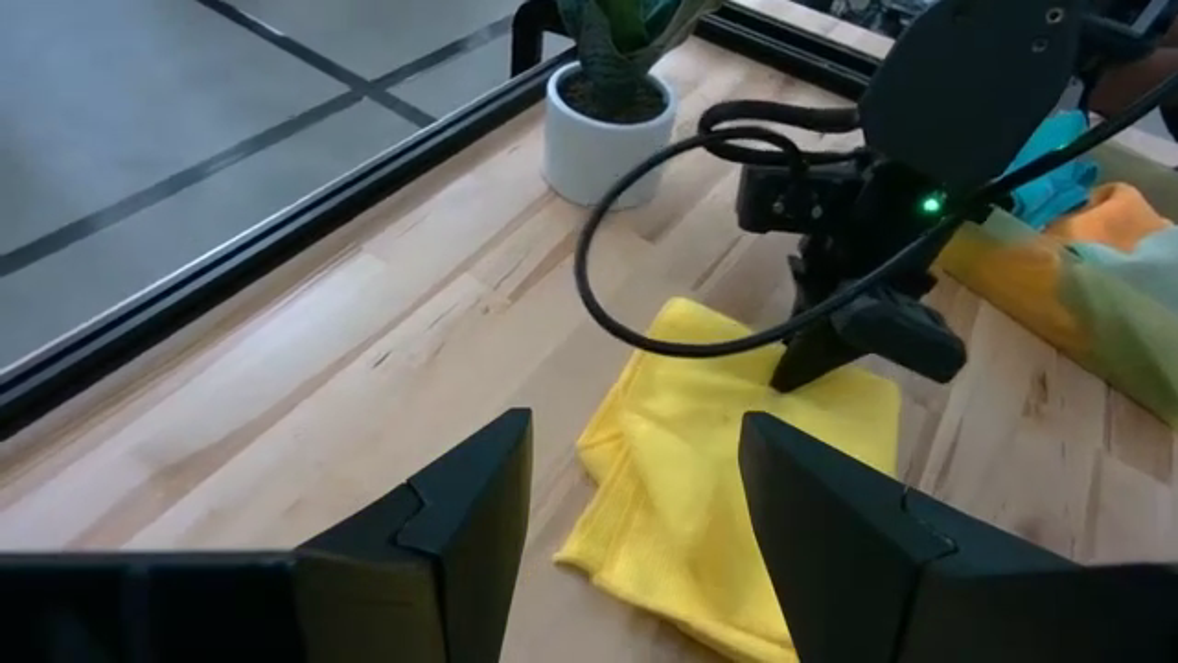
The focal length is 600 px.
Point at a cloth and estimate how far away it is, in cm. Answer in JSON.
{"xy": [659, 544], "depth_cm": 31.0}
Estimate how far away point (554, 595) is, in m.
0.289
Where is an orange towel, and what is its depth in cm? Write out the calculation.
Pixel: (1118, 218)
Opposite edges: (1088, 203), (1128, 251)
Apparent span = sqrt((1128 - 1088)^2 + (251 - 203)^2) = 62 px
Physical span ≈ 4.6 cm
Depth = focal length * physical span / apparent span = 600 * 4.6 / 62 = 44.5 cm
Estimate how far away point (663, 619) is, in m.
0.288
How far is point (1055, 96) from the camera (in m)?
0.222
